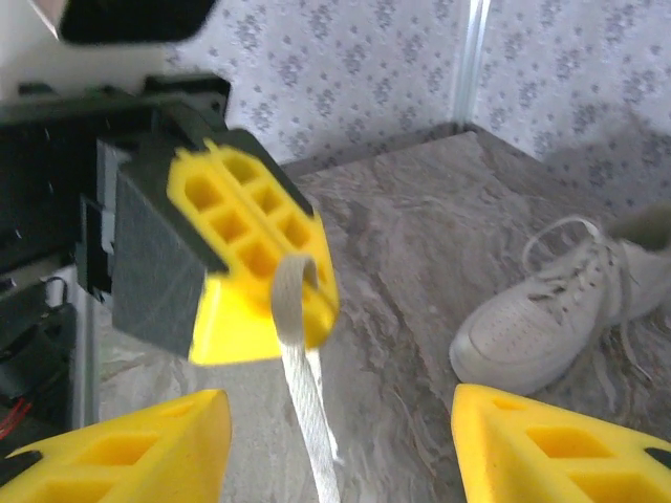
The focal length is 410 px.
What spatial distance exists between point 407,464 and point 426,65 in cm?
68.3

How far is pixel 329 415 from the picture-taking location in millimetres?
385

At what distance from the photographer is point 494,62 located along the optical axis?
2.454 feet

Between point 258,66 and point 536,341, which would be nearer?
point 536,341

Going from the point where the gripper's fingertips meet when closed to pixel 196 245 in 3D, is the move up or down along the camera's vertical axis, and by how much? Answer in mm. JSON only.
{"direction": "up", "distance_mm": 37}

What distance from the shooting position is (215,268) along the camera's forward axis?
0.098 metres

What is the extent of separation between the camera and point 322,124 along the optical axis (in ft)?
2.449

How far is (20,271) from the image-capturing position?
0.392ft

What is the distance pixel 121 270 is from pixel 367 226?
0.500m

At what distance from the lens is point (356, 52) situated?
0.693 metres

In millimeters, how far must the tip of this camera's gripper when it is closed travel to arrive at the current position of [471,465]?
30

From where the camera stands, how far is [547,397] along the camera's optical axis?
386mm

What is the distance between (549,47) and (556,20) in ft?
0.123

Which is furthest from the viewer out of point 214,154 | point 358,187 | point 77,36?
point 358,187

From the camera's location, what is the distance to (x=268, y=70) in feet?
2.129

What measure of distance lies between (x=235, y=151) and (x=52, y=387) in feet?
1.374

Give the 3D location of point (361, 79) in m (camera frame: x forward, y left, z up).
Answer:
(0.726, -0.043, 0.308)

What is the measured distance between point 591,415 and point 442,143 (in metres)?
0.551

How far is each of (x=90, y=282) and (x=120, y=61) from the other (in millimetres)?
72

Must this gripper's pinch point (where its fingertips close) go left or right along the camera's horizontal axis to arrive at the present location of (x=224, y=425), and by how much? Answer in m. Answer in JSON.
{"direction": "left", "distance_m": 0.026}

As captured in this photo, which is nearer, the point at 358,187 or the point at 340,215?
the point at 340,215

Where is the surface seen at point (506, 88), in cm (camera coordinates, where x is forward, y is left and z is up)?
(74.0, -31.0, 29.8)

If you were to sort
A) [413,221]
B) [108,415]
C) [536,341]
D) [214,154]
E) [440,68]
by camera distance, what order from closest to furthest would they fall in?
[214,154] < [536,341] < [108,415] < [413,221] < [440,68]

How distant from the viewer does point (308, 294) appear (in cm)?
11.3

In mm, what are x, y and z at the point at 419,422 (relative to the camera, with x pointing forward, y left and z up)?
(375, -76, -157)

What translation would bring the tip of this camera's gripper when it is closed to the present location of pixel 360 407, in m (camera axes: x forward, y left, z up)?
(0.296, -0.021, -0.113)

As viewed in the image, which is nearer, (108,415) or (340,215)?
(108,415)
